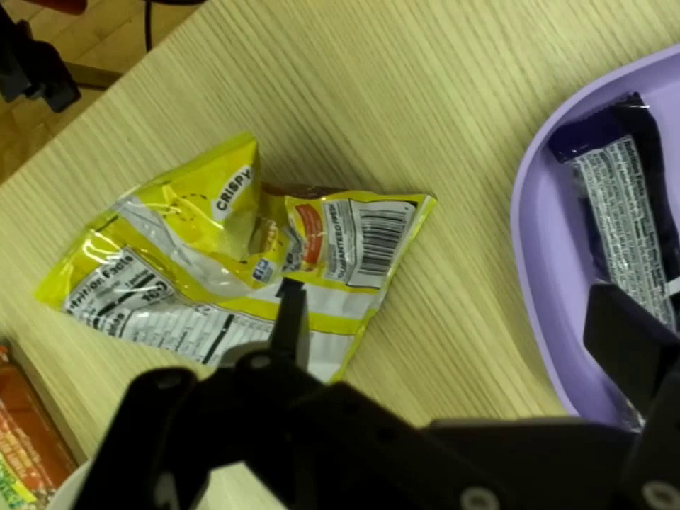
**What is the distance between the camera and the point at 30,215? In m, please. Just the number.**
0.308

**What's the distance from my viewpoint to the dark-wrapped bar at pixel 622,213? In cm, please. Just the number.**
21.4

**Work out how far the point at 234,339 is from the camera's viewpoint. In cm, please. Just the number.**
22.4

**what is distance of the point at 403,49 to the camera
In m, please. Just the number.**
0.245

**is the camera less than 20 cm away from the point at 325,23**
no

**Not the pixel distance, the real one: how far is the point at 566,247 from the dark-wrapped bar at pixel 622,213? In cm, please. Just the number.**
3.7

